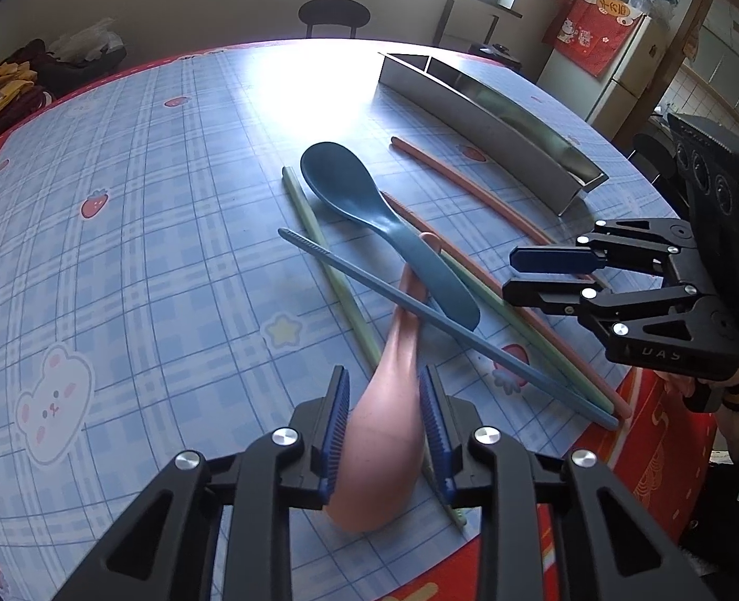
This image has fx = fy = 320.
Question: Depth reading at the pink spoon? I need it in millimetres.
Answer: 99

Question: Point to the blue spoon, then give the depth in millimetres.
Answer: <342, 186>, 187 millimeters

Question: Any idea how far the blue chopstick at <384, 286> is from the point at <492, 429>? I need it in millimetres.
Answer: 89

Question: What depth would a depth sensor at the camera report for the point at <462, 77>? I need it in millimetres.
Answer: 327

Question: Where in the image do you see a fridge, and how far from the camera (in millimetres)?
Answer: <613, 68>, 1001 millimeters

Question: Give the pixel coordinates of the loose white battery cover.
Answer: Can't see any loose white battery cover.

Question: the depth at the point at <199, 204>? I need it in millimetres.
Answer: 177

